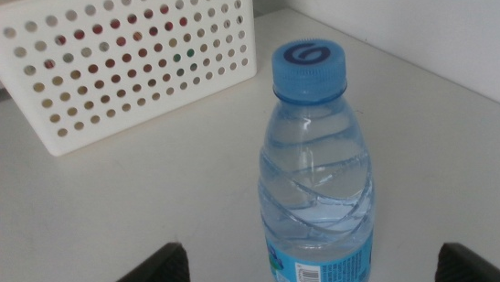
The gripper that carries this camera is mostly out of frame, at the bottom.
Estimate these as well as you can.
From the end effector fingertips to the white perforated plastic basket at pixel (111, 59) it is 13 inches.
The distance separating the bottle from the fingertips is 3 inches.
